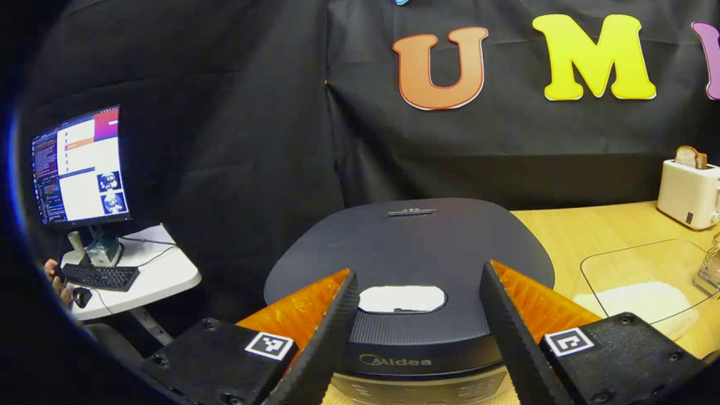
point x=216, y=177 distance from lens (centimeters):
79.5
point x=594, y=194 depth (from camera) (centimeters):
52.8
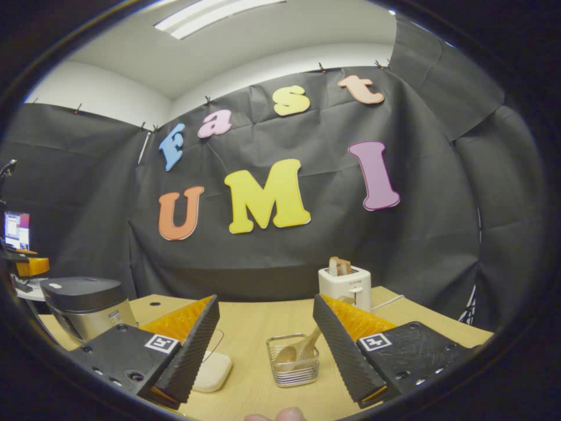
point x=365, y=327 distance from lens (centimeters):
8.3
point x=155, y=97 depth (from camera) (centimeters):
172.7
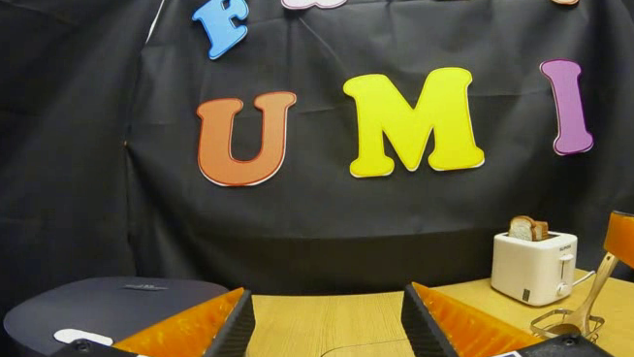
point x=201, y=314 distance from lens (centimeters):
12.0
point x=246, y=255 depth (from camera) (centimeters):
80.3
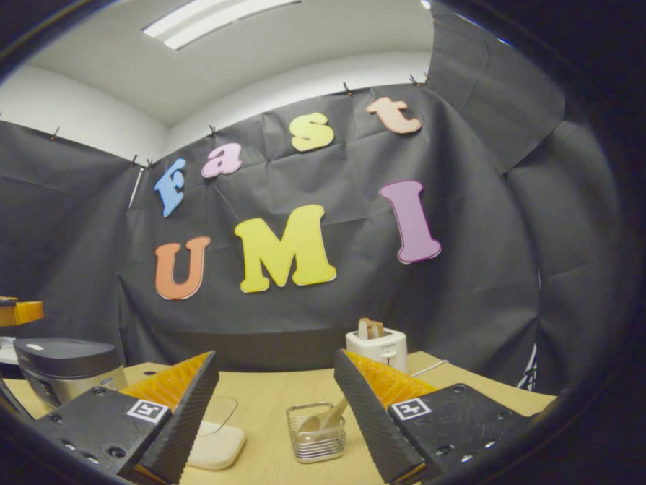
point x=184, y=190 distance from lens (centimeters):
108.1
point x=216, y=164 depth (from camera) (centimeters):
108.7
